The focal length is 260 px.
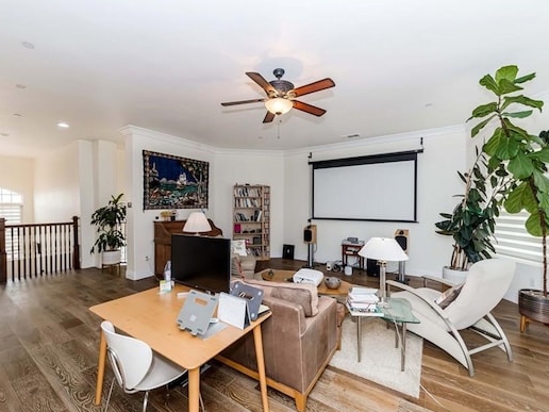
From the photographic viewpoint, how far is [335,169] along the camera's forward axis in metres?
5.87

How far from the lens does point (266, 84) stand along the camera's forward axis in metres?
2.29

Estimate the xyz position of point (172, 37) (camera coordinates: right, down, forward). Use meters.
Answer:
(-0.86, -1.40, 2.12)

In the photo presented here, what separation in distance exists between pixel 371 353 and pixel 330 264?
2.60m

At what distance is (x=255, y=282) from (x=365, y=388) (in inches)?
46.1

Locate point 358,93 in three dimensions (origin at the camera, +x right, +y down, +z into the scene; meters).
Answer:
(1.04, -1.41, 3.28)

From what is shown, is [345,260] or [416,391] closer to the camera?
[416,391]

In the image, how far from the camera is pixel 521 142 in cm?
252

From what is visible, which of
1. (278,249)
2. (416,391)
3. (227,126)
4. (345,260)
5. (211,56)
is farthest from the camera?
(278,249)

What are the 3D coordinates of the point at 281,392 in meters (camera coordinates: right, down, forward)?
(0.05, 1.39, 1.89)

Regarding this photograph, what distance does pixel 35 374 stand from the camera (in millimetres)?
2044

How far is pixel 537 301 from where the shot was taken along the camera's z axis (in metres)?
2.77

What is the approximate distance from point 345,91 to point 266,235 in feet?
13.3

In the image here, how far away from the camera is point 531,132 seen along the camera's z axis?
3517 mm

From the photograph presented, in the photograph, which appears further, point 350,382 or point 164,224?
point 164,224

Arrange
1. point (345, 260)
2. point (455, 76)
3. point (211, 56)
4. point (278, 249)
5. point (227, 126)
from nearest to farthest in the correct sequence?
point (211, 56) < point (455, 76) < point (227, 126) < point (345, 260) < point (278, 249)

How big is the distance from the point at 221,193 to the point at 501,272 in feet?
17.7

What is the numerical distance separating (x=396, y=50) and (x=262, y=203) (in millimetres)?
4449

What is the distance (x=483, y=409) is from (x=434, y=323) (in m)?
0.71

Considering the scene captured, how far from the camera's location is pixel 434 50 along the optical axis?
2402 millimetres

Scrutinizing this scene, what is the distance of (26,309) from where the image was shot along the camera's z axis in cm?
326

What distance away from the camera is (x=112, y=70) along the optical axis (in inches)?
103

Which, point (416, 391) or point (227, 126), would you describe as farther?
point (227, 126)
